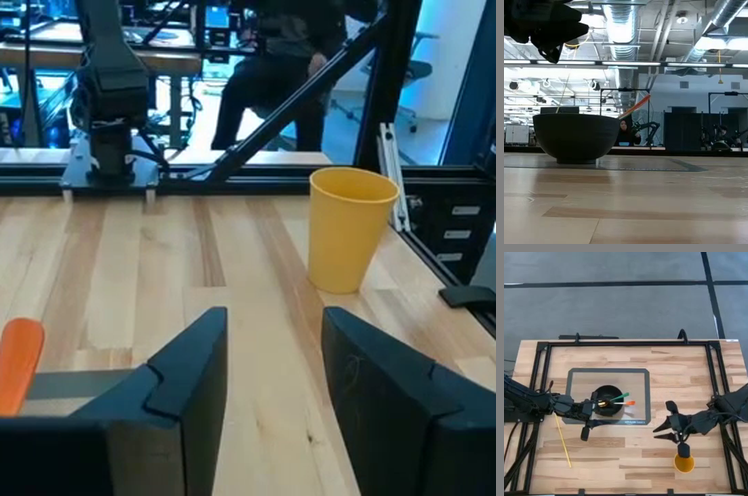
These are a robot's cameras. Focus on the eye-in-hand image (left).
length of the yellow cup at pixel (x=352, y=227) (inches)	4.8
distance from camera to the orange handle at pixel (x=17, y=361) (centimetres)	20.3
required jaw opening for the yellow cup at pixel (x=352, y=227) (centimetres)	6.9
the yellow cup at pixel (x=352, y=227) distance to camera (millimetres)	395
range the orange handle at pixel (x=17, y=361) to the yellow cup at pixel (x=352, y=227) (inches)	11.4
